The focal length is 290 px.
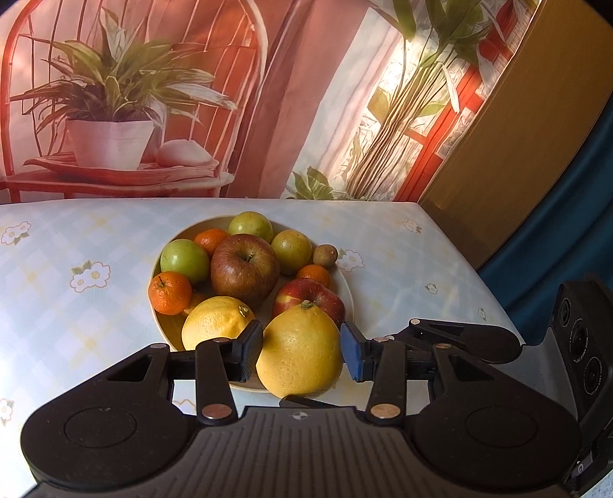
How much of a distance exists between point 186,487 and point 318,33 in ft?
1.50

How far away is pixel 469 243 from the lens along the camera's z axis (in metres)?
0.74

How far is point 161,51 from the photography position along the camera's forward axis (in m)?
0.26

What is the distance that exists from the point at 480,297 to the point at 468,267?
2.88 inches

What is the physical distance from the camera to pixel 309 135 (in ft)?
1.54

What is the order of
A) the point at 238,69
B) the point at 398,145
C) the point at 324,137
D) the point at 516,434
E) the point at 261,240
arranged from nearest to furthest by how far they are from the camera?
the point at 516,434, the point at 261,240, the point at 238,69, the point at 324,137, the point at 398,145

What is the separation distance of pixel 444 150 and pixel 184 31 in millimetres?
609

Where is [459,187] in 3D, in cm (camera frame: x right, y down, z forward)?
(41.8, -18.8, 65.4)

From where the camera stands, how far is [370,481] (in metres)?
0.04

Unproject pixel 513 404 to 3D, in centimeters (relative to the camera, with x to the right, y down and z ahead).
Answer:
(5.4, 3.7, 5.1)

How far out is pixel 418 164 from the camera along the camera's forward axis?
2.000 ft

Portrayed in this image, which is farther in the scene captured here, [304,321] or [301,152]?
[301,152]

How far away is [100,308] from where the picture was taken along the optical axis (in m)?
0.21

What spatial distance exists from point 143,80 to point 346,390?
43.5cm

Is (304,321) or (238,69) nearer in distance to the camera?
(304,321)

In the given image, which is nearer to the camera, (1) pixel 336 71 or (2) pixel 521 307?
(1) pixel 336 71

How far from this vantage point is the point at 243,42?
29.2 cm

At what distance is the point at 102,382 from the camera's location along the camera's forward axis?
0.06 m

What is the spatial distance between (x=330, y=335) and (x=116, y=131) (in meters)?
0.39

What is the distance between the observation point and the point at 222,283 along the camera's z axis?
0.22 metres

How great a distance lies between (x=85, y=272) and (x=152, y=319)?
90 millimetres

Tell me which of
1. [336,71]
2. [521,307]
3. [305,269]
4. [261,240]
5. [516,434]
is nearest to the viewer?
[516,434]

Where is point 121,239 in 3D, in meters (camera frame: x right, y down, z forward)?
(-0.194, -0.020, 0.266)
